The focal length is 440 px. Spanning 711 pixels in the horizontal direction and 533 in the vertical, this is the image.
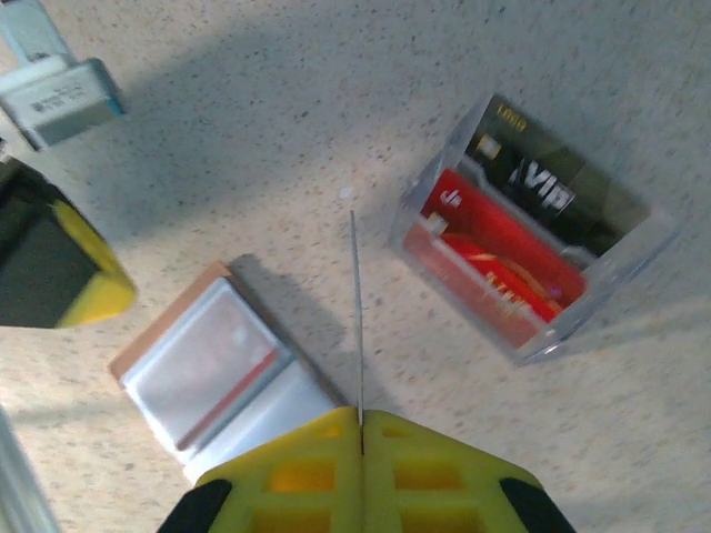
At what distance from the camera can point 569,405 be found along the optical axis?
0.23 metres

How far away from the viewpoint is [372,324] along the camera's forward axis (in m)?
0.26

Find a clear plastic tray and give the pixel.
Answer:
(622,272)

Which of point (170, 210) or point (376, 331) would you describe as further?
point (170, 210)

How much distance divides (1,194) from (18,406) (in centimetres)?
19.4

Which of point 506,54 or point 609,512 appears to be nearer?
point 609,512

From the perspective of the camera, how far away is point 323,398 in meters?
0.25

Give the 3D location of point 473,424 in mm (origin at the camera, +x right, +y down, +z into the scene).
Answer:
(64, 85, 238)

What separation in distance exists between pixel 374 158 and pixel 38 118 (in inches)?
6.83

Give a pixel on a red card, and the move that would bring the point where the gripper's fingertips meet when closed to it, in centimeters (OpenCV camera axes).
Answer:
(489, 250), offset (6.4, -4.5, 12.1)

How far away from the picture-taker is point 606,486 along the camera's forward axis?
0.22 m

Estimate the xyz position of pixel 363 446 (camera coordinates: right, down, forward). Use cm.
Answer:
(0.1, 2.9, 7.2)

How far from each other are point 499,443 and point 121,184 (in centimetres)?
30.4

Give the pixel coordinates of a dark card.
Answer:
(544, 183)

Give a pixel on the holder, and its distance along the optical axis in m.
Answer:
(211, 372), 0.262 m

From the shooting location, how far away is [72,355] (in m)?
0.30

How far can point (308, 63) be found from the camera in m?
0.30

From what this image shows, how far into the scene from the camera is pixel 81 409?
291 mm

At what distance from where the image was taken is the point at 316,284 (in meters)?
0.27

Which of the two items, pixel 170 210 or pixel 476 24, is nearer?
pixel 476 24

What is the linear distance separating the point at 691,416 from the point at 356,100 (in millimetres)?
261
